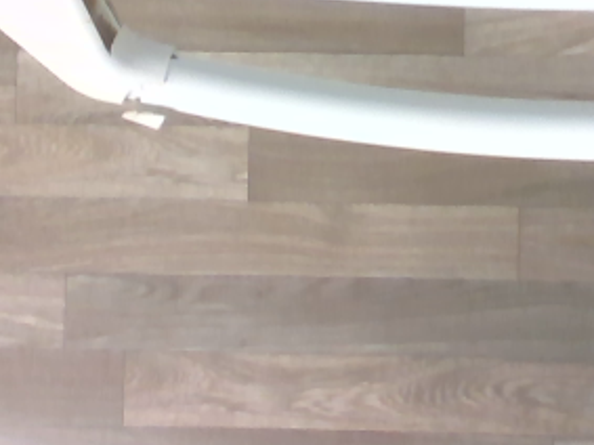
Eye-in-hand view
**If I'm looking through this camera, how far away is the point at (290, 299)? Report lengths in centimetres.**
108.1

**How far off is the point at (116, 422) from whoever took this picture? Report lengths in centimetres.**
108.6

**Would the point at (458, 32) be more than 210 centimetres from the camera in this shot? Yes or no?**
no

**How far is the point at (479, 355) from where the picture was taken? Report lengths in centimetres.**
108.2

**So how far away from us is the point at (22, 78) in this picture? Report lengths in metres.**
1.073

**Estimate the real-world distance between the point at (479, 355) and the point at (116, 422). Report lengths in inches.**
12.2

